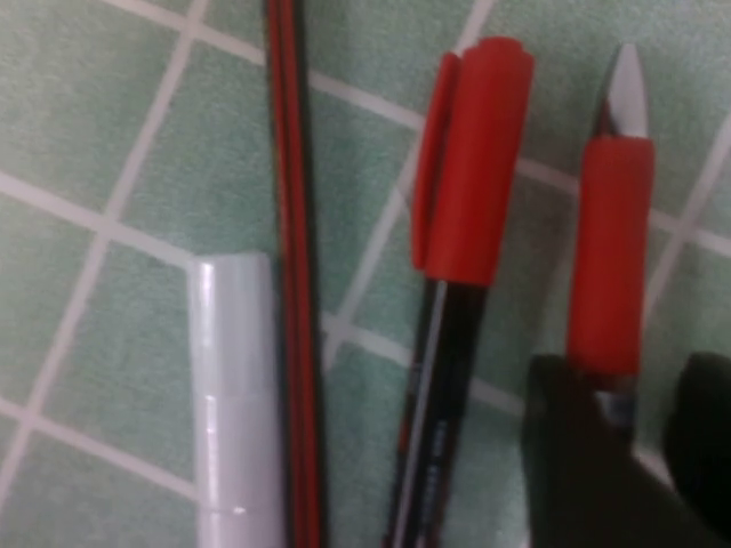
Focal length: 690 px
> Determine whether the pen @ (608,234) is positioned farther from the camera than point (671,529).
yes
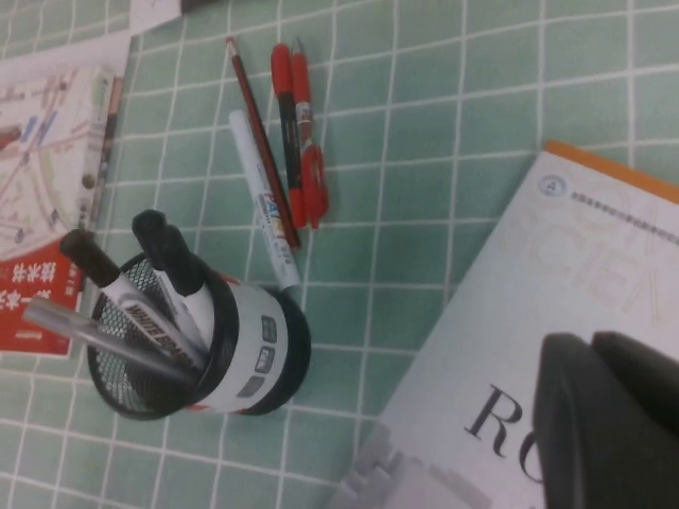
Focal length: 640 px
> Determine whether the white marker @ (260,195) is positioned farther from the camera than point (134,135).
no
